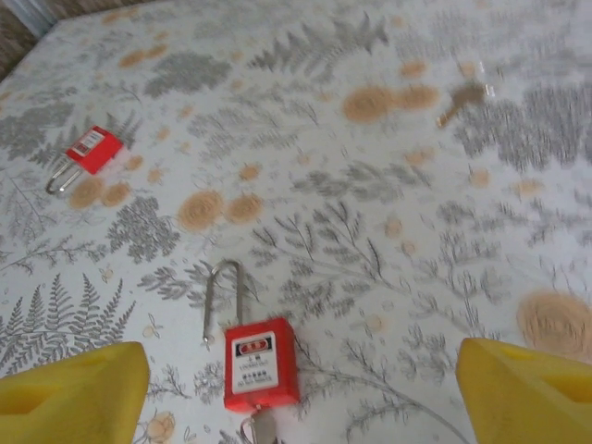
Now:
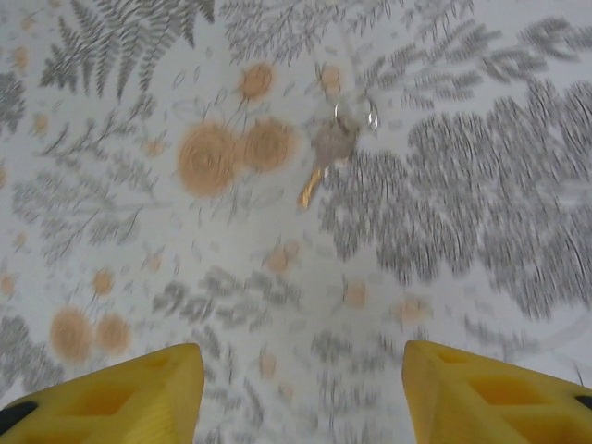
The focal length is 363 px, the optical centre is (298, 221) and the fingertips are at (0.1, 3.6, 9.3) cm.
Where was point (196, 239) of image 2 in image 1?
[346, 145]
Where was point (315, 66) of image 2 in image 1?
[456, 61]
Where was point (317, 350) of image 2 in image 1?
[442, 215]
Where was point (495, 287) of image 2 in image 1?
out of view
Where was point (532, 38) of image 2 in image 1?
out of view
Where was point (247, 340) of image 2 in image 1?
[376, 209]
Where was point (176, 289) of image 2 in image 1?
[317, 175]
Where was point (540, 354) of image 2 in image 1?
out of view
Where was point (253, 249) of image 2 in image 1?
[394, 150]
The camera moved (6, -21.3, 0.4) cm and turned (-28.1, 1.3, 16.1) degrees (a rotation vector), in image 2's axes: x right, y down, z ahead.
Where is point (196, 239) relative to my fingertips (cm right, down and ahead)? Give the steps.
In image 1: (346, 145)
Lens distortion: small
Corrected for the turn = (346, 145) rotated by (28.1, -1.3, -16.1) degrees = (291, -93)
Shift in y = -93 - 239 = -332 px
Pixels from centre = -93 - 221 = -314 px
Depth = (focal length × move down - pixels from centre × move ahead) / shift = (363 × (-21.3) - (-314) × 0.4) / (-332) = (-7731.9 - (-125.6)) / (-332) = -7606.3 / (-332) = 22.9 cm
Right of the camera = (x - centre x) × depth / focal length = (196 - 298) × 22.9 / 363 = -6.4 cm
Down from the camera = (y - centre y) × depth / focal length = (239 - 221) × 22.9 / 363 = 1.1 cm
Offset = (right, down, depth) - fingertips = (-6.4, 1.1, 22.9) - (0.1, 3.6, 9.3) = (-6.5, -2.5, 13.6) cm
Is that point where the fingertips would close? no
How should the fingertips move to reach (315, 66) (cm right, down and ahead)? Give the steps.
In image 1: (456, 61)
Lens distortion: small
Corrected for the turn = (456, 61) rotated by (28.1, -1.3, -16.1) degrees = (417, -305)
Shift in y = -305 - 66 = -371 px
Pixels from centre = -305 - 221 = -526 px
Depth = (focal length × move down - pixels from centre × move ahead) / shift = (363 × (-21.3) - (-526) × 0.4) / (-371) = (-7731.9 - (-210.4)) / (-371) = -7521.5 / (-371) = 20.3 cm
Right of the camera = (x - centre x) × depth / focal length = (315 - 298) × 20.3 / 363 = 1.0 cm
Down from the camera = (y - centre y) × depth / focal length = (66 - 221) × 20.3 / 363 = -8.7 cm
Offset = (right, down, depth) - fingertips = (1.0, -8.7, 20.3) - (0.1, 3.6, 9.3) = (0.9, -12.3, 11.0) cm
Is that point where the fingertips would close? no
